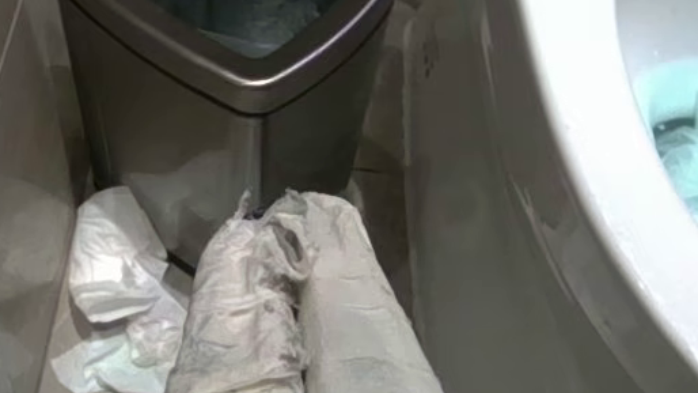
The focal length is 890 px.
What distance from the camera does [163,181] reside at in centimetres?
74.5

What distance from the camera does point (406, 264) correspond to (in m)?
0.92

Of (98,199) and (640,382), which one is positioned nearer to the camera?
(640,382)

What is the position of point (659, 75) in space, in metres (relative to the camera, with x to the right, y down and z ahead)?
(0.211, -0.081, 0.663)

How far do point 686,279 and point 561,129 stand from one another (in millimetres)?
87

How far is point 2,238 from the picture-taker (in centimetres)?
62.2

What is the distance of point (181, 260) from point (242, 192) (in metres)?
0.18

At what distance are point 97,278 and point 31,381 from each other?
4.53 inches

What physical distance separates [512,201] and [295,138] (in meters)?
0.23

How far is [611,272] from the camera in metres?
0.40

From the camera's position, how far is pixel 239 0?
744mm

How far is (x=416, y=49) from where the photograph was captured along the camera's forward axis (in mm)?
978

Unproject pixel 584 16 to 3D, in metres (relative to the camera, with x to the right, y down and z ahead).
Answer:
(0.114, -0.087, 0.472)

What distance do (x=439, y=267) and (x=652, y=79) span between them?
0.921 ft

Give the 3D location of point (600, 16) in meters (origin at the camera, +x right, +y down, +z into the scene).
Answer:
(0.122, -0.087, 0.474)

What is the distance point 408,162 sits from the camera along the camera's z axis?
98.0cm

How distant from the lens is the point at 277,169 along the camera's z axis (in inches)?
26.47

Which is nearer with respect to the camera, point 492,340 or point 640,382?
point 640,382

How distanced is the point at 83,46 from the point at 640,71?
0.40 meters

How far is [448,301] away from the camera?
2.755 ft

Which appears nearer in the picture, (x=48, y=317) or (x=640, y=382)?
(x=640, y=382)
